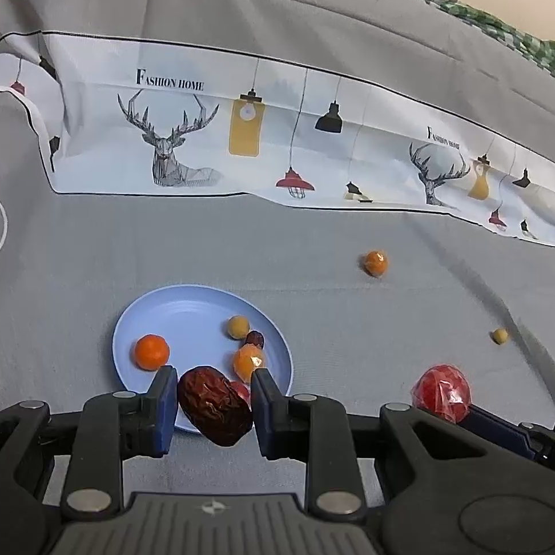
> With image x growing to the right, if the target is the small orange fruit at (151, 350) and the gripper is at the red fruit at (443, 389), is the error (target x minus gripper x) positive or negative?
negative
> If objects are stored in an array ordered by image column, with index 0 at the left, which gets the last index: the small orange fruit at (151, 350) or the small yellow fruit at (236, 327)?
the small yellow fruit
> If the wrist rolled 180 degrees so the camera is upside down, would the small yellow fruit at (236, 327) show up to the left or right of the red fruit at (443, 389)?
right
> If the camera moved only as far as the small orange fruit at (151, 350) is away, would it still fall short of the red fruit at (443, 389)?
no
